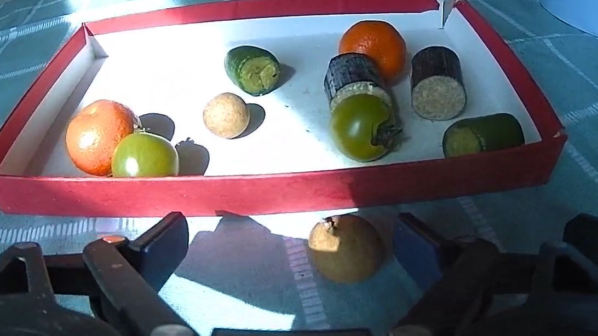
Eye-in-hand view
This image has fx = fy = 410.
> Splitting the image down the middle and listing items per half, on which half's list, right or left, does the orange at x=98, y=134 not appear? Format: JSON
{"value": "right"}
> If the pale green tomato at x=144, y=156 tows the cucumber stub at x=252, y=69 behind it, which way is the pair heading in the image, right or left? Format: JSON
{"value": "left"}
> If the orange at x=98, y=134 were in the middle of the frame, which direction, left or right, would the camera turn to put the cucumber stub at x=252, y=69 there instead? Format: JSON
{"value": "right"}
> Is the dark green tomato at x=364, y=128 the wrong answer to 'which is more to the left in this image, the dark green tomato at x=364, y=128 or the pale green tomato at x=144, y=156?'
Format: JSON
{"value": "yes"}
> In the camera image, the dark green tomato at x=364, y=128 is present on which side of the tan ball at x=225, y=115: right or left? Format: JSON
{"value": "right"}
